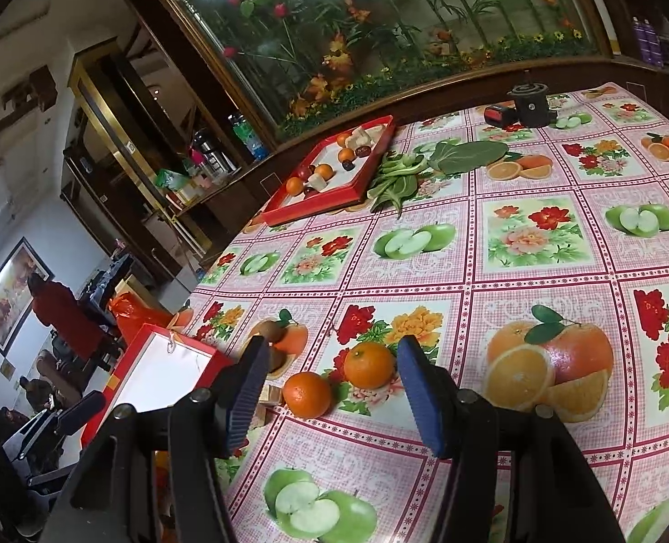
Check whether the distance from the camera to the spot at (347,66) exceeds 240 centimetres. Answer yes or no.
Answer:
No.
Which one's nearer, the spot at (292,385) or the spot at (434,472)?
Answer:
The spot at (434,472) is nearer.
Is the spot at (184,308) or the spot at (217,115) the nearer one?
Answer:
The nearer one is the spot at (184,308).
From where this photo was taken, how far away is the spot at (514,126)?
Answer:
It's roughly 33.7 centimetres from the lens.
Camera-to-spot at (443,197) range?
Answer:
The spot at (443,197) sits about 29.6 centimetres away.
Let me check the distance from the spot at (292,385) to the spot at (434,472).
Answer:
Looks like 10.9 centimetres.
